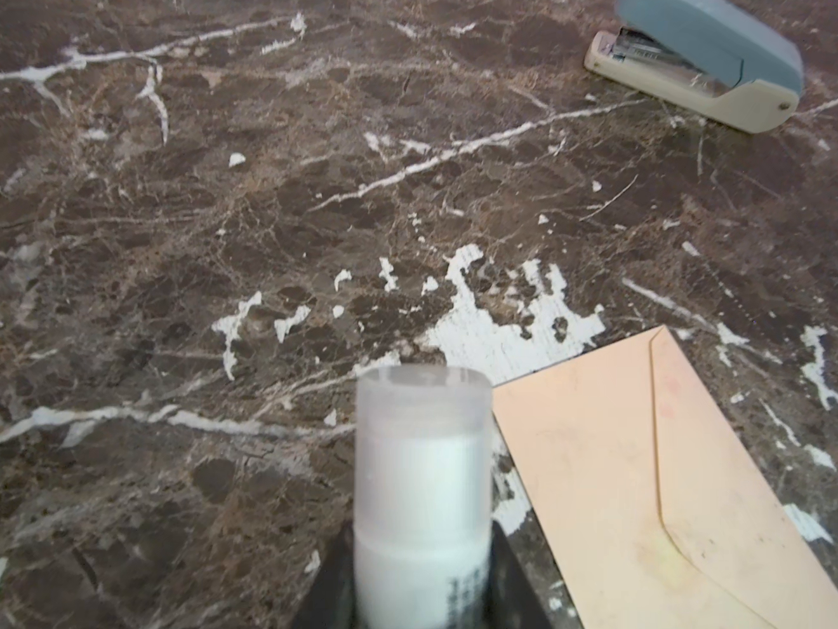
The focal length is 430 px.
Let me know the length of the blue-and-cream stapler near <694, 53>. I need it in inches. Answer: 5.7 inches
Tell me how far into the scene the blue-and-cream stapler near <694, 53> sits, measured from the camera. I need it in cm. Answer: 30.9 centimeters
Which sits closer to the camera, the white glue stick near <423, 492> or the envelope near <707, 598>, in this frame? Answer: the white glue stick
